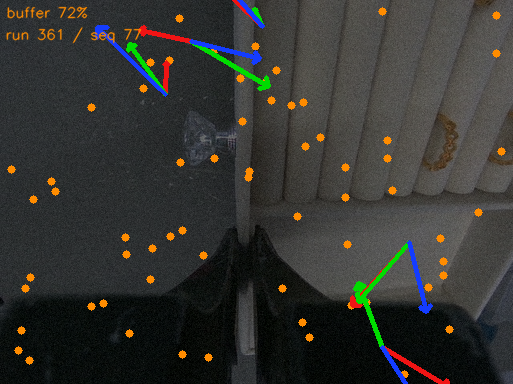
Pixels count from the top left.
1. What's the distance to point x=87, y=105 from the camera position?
178 millimeters
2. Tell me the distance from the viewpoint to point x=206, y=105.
191 millimeters
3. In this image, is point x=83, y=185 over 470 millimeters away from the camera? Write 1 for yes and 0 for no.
0
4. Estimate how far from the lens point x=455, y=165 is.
139 millimeters
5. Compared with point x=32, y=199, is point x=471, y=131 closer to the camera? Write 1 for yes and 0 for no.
1
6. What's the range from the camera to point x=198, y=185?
218 millimeters
